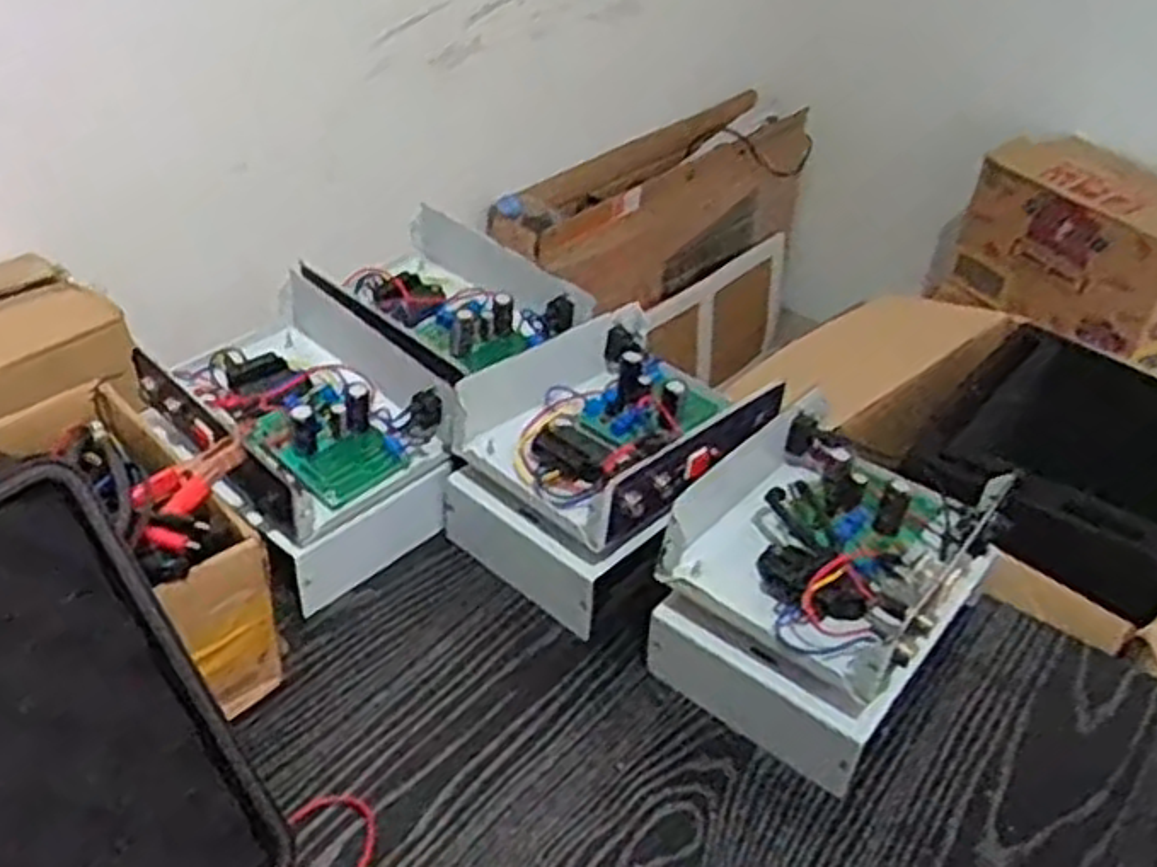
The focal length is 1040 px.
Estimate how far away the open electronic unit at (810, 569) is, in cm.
68.9
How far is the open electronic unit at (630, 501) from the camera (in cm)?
76.7
